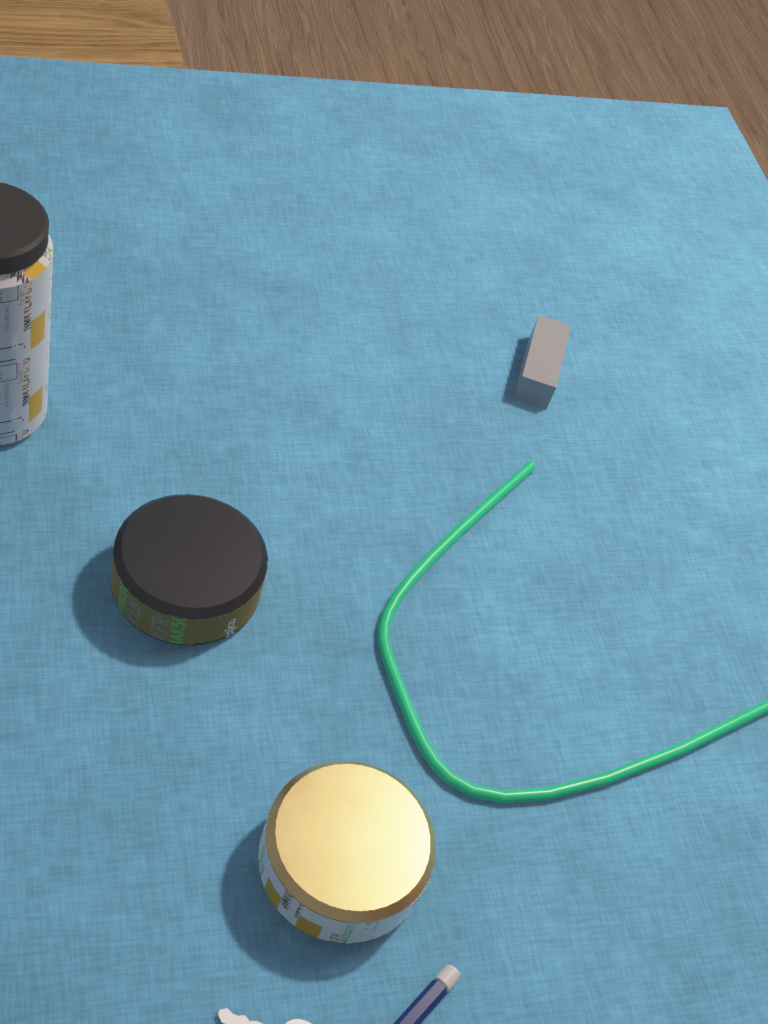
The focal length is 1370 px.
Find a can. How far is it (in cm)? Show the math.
Position in the image: (188, 569)
Endpoints: (113, 551), (261, 588)
Apparent size = √((261 - 113)² + (588 - 551)²) = 153 px
Physical size ≈ 8.3 cm
Depth = focal length × physical size / apparent size = 1370 × 8.3 / 153 = 74.3 cm
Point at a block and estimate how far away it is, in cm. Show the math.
Position in the image: (542, 362)
Endpoints: (524, 357), (560, 366)
Apparent size = √((560 - 524)² + (366 - 357)²) = 37 px
Physical size ≈ 2.6 cm
Depth = focal length × physical size / apparent size = 1370 × 2.6 / 37 = 96.3 cm
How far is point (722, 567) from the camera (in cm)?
87.6
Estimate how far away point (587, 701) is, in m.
0.788
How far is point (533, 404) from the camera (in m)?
0.931
